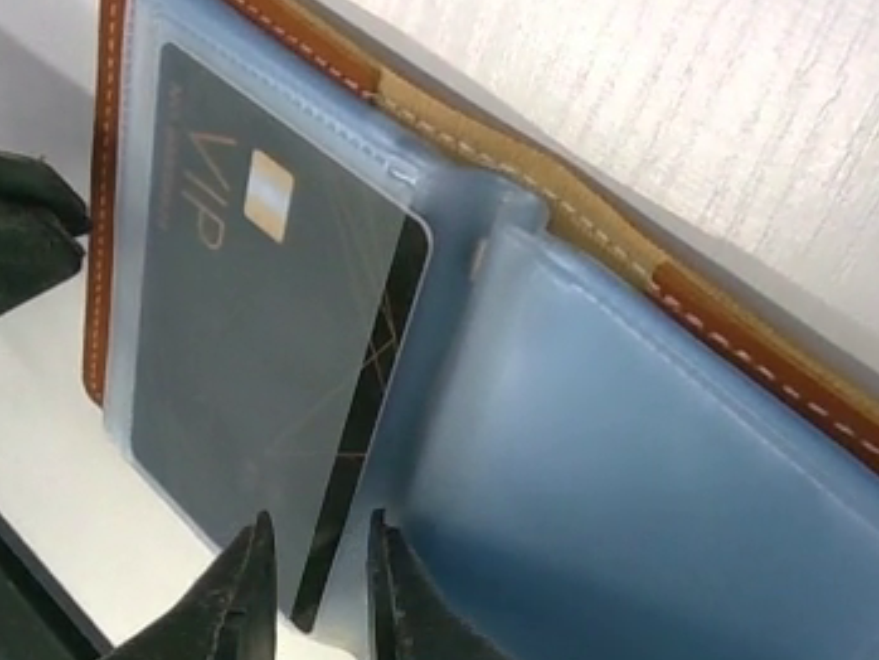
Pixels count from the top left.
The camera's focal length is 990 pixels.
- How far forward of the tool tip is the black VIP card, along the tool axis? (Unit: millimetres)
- 25 millimeters.
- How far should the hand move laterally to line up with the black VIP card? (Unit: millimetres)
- Left: 4 millimeters.
